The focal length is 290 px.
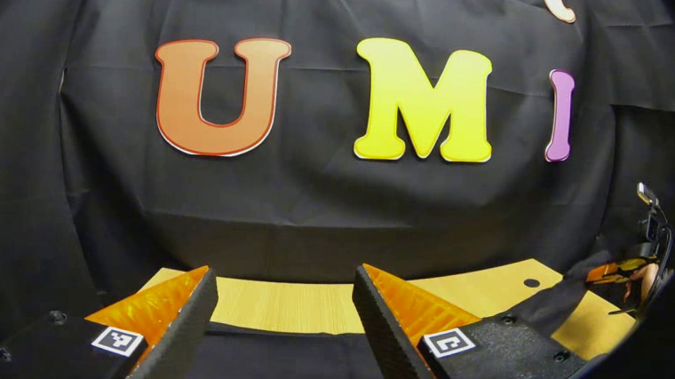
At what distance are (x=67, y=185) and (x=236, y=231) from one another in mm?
462

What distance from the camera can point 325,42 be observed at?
0.534 metres

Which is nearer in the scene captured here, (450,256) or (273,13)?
(273,13)

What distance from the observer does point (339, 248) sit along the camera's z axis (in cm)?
64.8

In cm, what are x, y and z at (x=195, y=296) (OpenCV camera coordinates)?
(-5.8, 5.4, 10.4)

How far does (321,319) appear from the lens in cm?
58.1

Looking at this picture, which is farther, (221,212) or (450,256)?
(450,256)

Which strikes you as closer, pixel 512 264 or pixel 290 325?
pixel 290 325

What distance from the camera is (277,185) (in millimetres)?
583

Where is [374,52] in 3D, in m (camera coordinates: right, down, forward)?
(0.089, -0.327, 0.540)

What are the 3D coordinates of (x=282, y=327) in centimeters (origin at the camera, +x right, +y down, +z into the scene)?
(-10.2, 33.5, 53.1)

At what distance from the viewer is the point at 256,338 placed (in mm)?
459

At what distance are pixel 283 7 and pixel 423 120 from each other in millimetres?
426

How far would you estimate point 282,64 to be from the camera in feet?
1.746

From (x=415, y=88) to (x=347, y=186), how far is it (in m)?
0.285

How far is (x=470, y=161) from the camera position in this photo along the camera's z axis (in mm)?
632

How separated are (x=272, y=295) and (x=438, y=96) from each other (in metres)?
0.655

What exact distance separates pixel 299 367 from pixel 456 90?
70.9 cm

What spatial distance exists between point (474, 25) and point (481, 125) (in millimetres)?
302

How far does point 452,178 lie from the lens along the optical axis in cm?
63.4

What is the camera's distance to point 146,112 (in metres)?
0.513
